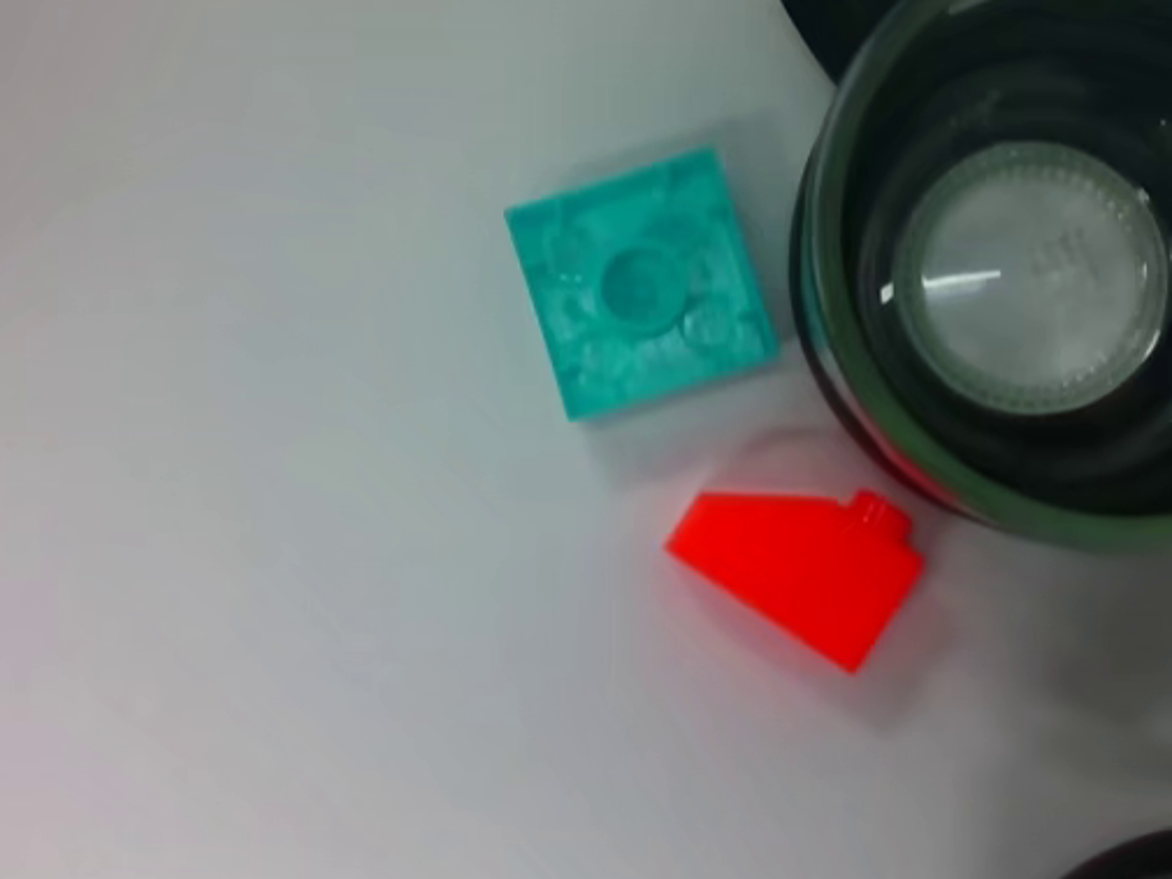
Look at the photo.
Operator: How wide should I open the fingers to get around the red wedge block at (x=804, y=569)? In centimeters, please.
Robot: 2.0 cm
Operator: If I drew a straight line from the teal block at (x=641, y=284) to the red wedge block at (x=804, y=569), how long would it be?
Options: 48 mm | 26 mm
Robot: 48 mm
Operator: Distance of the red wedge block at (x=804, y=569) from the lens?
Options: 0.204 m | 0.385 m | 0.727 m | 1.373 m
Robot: 0.204 m
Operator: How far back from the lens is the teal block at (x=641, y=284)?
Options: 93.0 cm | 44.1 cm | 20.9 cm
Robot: 20.9 cm
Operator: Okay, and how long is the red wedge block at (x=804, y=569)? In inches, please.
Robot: 1.2 in
